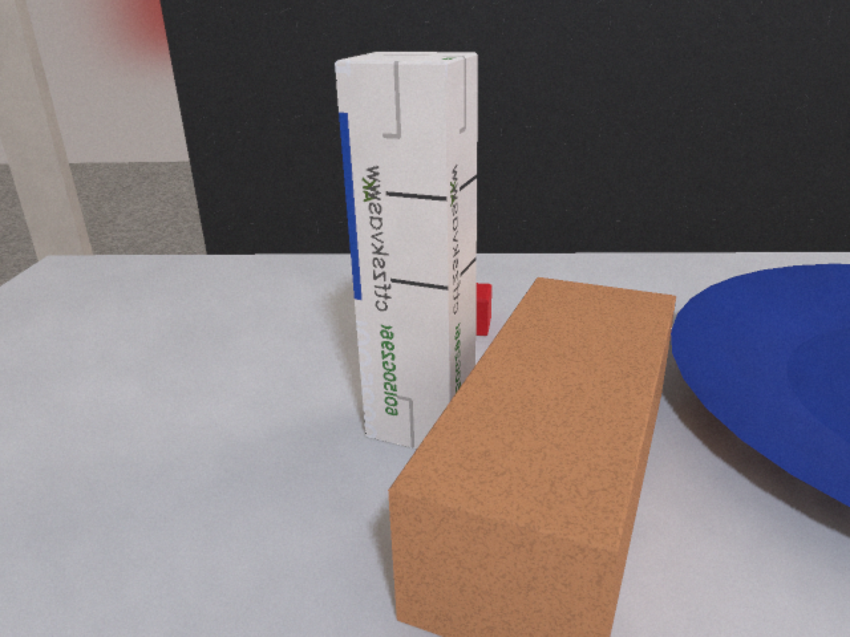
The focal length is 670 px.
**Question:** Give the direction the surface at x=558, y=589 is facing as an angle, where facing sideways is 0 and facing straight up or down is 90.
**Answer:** 0 degrees

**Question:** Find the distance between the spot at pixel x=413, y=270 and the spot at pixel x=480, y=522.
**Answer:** 10.2 cm

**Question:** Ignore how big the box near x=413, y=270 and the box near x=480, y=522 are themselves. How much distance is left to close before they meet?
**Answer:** 1.4 cm

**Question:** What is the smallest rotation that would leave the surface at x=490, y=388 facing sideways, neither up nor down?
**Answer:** 90 degrees

